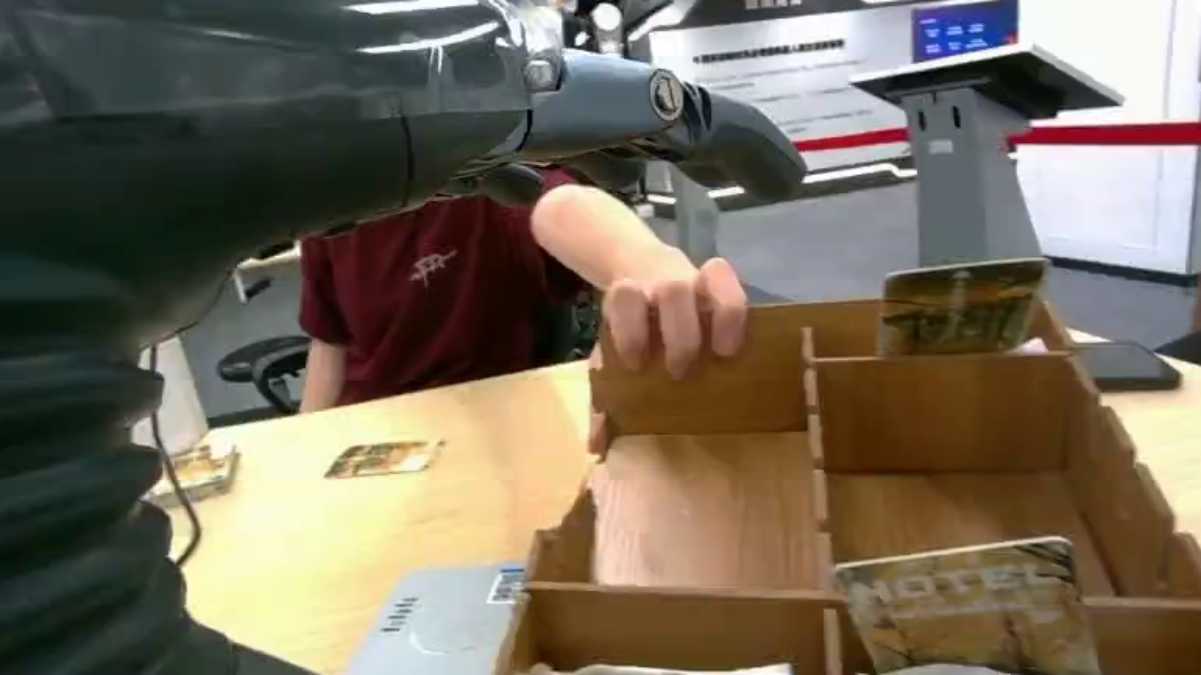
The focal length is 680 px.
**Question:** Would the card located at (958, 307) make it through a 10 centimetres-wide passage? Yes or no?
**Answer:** Yes.

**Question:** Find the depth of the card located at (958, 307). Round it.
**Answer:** About 10 inches.

